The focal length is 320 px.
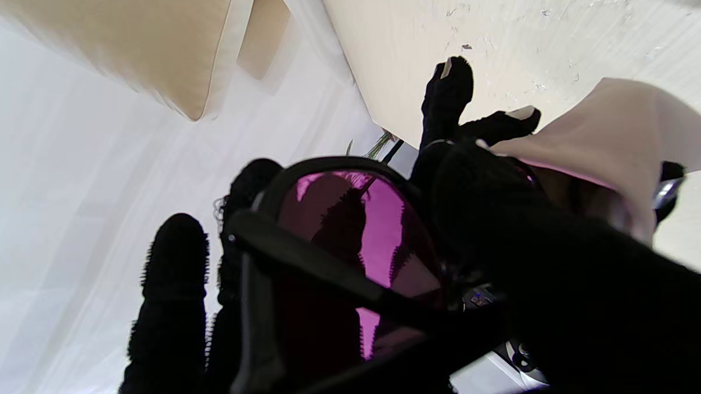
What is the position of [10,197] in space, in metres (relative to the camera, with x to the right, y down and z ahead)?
(-0.299, 0.000, 0.257)

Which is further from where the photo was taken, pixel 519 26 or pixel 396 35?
pixel 396 35

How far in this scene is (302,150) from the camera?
2.211 feet

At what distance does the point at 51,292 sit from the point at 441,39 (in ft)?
1.809

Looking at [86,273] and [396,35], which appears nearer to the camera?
[86,273]

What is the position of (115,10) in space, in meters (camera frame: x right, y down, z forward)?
(-0.213, -0.169, 0.269)

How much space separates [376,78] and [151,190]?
1.686ft

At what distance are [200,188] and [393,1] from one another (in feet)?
1.210

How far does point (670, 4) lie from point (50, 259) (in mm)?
569

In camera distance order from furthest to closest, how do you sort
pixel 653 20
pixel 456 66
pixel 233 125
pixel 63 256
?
pixel 233 125
pixel 63 256
pixel 653 20
pixel 456 66

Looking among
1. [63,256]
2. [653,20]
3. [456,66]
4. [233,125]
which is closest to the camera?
[456,66]

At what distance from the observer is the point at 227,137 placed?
45.4 cm

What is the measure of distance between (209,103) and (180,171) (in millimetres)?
97

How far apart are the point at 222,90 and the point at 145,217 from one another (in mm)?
190

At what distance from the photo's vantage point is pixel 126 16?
0.280 meters

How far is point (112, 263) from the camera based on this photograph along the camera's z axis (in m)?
0.372

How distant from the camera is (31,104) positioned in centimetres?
24.6

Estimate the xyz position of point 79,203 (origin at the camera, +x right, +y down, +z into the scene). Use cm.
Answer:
(-27.9, 0.7, 30.9)

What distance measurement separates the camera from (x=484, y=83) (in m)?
0.453

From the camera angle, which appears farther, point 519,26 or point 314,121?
point 314,121

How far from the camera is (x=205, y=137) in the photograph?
1.364ft

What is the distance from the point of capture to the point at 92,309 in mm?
377

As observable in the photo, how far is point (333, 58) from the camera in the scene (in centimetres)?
63.9
